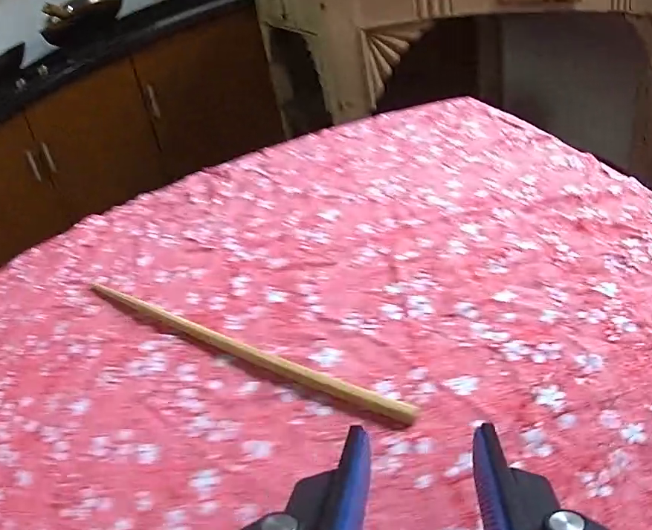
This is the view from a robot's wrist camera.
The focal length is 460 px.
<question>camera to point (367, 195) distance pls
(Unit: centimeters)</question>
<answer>about 31.2 centimeters</answer>
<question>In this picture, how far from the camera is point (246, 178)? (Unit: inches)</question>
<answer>about 14.9 inches</answer>
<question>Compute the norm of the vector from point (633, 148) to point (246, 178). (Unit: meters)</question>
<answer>about 0.952 meters</answer>
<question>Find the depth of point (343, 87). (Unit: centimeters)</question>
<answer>about 63.1 centimeters</answer>
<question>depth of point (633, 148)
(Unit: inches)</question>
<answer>about 34.8 inches</answer>
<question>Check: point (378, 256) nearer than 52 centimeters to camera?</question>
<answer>yep</answer>
